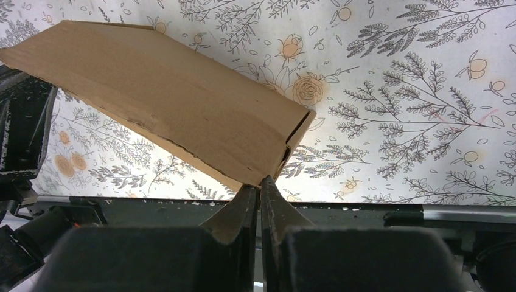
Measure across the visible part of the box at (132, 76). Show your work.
Physical size ≈ 17.6 cm
Edge pixels: (44, 31), (287, 157)
Size in the image = √((287 - 44)² + (157 - 31)²) = 274 px
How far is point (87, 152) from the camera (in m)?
0.375
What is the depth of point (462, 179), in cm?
21.4
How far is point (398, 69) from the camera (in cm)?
19.9
